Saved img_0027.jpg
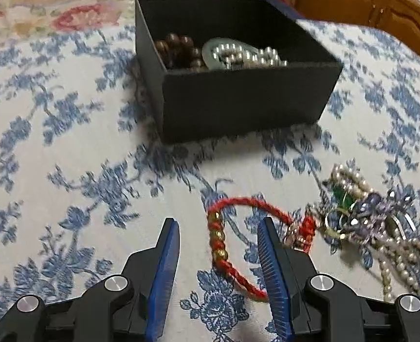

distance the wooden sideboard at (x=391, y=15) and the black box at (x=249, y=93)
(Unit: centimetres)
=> 146.6 cm
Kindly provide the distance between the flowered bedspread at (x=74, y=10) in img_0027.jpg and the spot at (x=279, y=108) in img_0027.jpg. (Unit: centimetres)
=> 109.4 cm
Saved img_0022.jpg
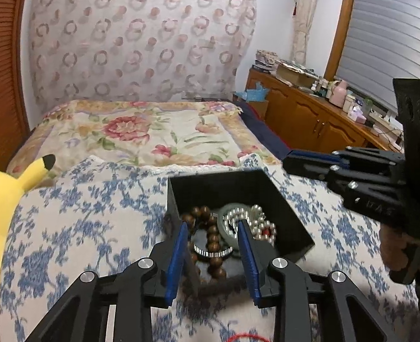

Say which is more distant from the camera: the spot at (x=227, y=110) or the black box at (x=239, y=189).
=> the spot at (x=227, y=110)
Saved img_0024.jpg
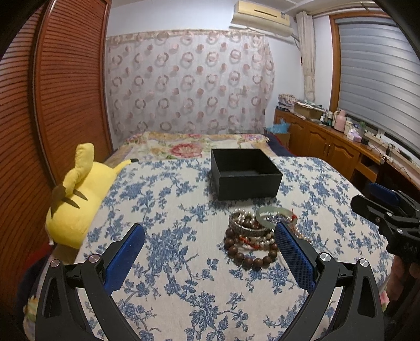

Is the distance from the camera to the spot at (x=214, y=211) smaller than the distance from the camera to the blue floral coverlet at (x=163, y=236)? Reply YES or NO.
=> NO
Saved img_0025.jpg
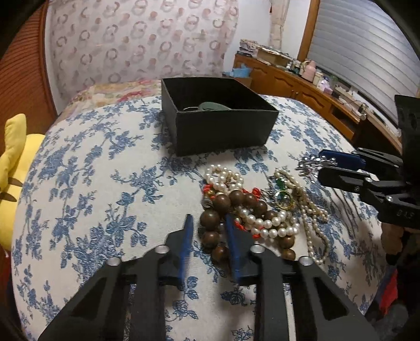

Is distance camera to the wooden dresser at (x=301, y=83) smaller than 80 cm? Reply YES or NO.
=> NO
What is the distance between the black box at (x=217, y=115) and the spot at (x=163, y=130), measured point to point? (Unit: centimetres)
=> 9.3 cm
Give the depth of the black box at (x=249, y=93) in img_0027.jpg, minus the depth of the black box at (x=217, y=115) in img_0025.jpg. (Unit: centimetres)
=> 2.7 cm
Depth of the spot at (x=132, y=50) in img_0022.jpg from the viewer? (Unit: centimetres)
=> 150.8 cm
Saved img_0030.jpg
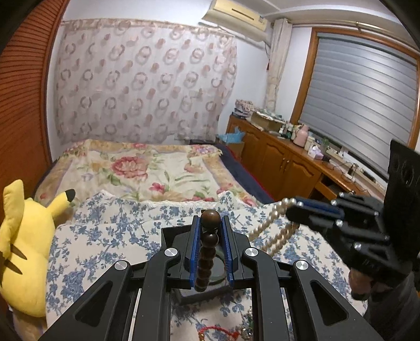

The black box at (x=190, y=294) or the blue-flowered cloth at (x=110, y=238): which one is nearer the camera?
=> the black box
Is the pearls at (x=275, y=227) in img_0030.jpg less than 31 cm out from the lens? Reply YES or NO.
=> NO
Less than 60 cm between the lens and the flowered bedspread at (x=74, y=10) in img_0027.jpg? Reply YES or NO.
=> NO
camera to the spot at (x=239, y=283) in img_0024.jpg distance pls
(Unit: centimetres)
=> 17.3 cm
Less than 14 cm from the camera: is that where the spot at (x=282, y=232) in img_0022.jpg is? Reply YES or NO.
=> NO
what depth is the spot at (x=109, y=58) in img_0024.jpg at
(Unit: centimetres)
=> 138.0 cm
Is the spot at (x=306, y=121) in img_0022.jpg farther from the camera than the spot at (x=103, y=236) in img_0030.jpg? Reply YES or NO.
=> YES
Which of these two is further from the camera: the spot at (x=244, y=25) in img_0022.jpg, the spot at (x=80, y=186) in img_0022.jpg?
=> the spot at (x=244, y=25) in img_0022.jpg
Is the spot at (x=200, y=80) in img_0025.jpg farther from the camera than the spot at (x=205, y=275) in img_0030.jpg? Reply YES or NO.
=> YES
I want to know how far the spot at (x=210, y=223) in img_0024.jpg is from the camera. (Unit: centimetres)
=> 26.3 cm
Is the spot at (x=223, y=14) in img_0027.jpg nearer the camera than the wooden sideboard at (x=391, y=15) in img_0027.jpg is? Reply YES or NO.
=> YES
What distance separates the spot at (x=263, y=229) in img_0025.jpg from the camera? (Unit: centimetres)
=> 12.7 cm
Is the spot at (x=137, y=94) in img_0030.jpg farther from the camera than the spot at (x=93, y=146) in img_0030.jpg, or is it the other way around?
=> the spot at (x=137, y=94) in img_0030.jpg
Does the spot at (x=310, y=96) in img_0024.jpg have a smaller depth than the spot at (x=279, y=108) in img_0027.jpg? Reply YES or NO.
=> NO
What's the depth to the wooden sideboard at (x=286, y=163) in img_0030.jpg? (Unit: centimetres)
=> 147.3 cm
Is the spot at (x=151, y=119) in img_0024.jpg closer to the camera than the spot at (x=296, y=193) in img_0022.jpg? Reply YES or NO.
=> NO
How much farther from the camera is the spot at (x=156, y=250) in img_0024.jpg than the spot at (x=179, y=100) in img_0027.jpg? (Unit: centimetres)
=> 4.5 cm
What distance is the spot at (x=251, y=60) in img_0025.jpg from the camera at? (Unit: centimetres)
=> 154.9 cm
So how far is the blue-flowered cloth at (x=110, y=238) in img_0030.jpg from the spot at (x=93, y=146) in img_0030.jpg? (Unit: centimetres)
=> 107.8 cm
